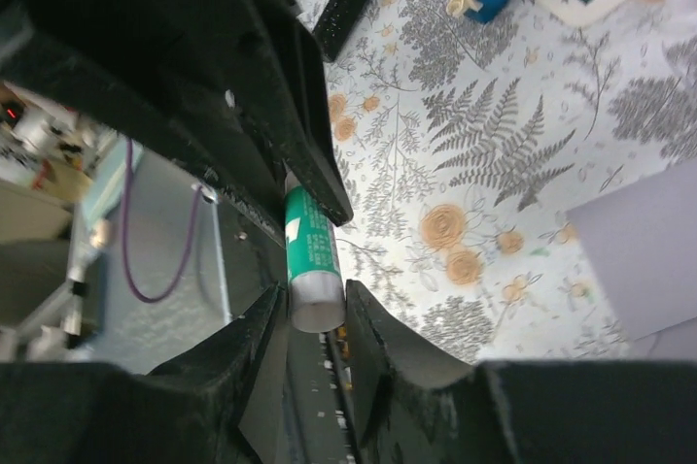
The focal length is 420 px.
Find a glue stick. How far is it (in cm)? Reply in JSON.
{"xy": [313, 270], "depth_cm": 14.4}
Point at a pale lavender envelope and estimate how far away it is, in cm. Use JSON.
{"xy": [650, 226], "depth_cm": 26.2}
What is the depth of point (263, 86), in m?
0.13
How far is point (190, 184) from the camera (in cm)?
65.4
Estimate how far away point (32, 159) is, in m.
0.88
